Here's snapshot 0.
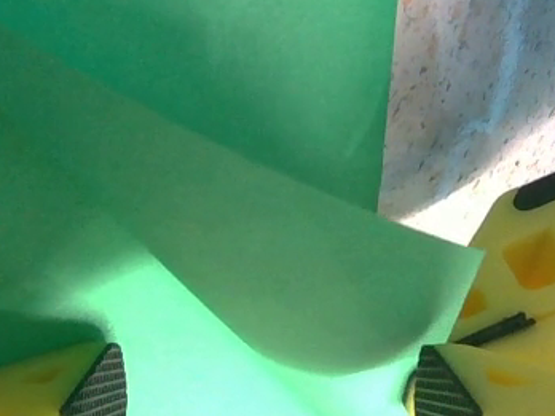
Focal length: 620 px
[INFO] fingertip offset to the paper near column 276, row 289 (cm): right by 0.1; up by 0.7; forward by 1.1
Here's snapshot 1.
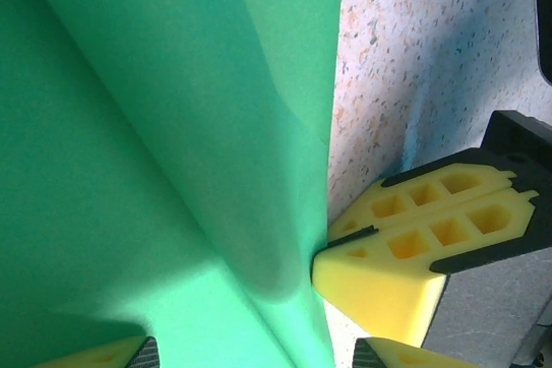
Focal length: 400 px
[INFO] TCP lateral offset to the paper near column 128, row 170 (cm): left by 2.3
